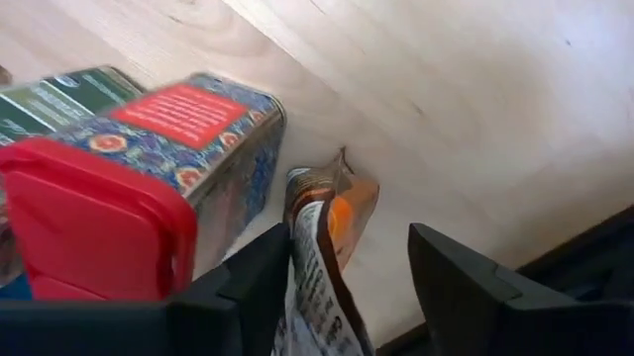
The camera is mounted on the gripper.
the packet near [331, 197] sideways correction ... left 0.6 cm
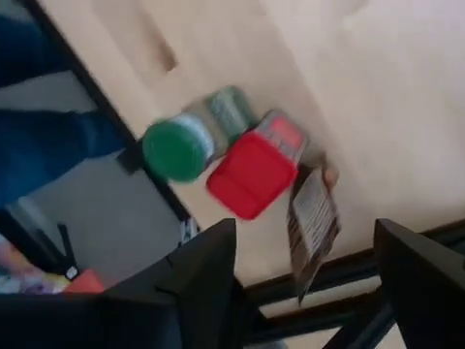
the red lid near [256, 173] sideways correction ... left 2.4 cm
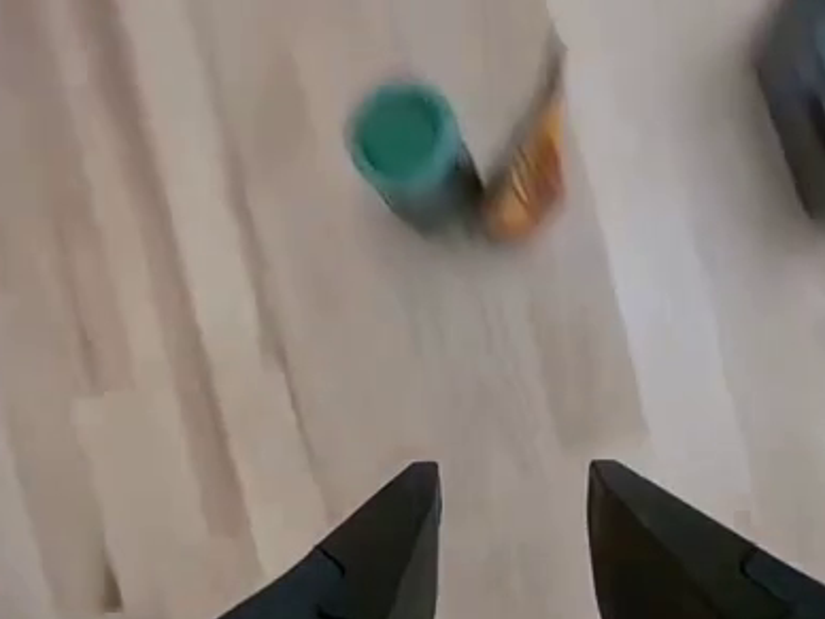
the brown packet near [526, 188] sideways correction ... right 2.3 cm
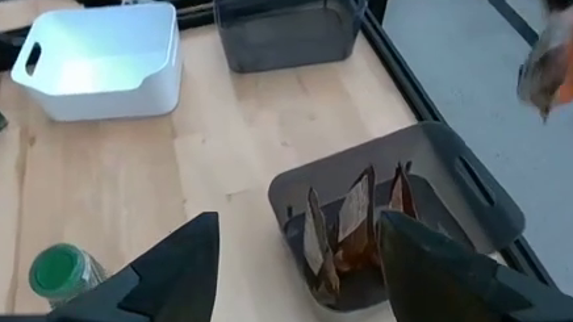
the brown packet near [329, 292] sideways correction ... right 4.7 cm
